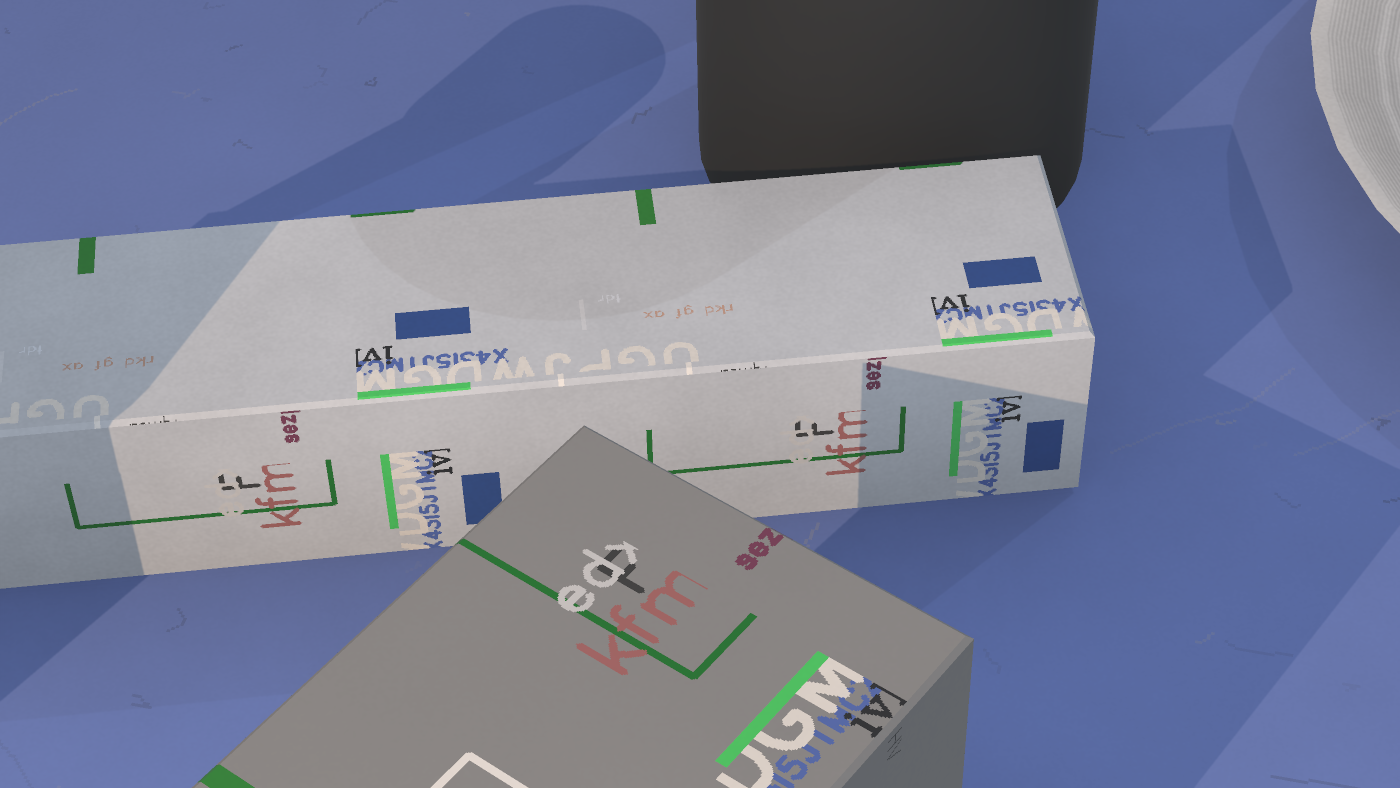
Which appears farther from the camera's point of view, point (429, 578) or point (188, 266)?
point (188, 266)

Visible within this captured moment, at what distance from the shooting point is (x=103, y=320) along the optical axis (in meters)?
0.46

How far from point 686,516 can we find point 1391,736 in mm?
130

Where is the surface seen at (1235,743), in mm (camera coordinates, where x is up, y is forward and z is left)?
(-54, 442, -83)

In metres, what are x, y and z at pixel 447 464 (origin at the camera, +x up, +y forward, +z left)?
(-0.011, 0.458, 0.041)

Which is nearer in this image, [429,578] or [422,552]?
[429,578]

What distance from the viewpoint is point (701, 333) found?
1.494 feet

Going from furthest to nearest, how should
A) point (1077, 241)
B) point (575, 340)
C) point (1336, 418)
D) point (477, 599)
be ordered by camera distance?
1. point (1077, 241)
2. point (1336, 418)
3. point (575, 340)
4. point (477, 599)

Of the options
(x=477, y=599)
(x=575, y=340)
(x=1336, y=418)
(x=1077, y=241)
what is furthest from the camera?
(x=1077, y=241)

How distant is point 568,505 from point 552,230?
0.10 metres

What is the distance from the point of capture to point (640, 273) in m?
0.47

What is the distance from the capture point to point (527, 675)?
0.36 metres

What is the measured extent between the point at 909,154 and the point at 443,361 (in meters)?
0.10

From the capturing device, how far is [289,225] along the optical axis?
47.5 cm

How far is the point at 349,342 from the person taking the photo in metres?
0.46

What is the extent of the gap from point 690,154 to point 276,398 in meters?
0.12

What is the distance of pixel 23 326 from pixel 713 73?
0.13m

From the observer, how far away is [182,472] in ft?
1.49

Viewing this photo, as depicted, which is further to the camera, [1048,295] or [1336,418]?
[1336,418]

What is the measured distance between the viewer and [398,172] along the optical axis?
0.54m

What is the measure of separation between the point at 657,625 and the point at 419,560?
11.1 centimetres

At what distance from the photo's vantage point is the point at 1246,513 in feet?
1.56

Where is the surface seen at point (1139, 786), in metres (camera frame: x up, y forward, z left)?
(-0.060, 0.436, -0.067)
